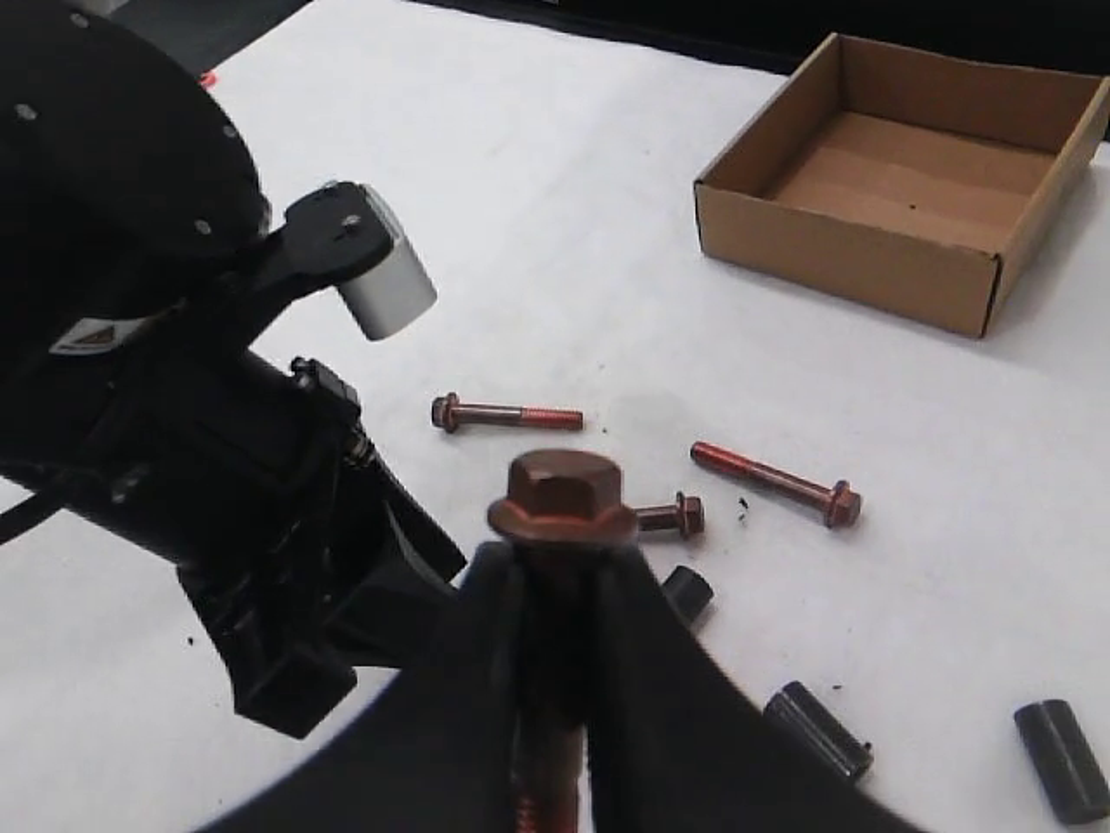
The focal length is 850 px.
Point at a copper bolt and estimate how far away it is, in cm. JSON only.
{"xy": [448, 412], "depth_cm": 40.4}
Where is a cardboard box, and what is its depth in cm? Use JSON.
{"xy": [899, 181], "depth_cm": 46.6}
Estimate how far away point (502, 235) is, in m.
0.509
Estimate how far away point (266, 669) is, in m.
0.198
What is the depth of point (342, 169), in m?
0.592
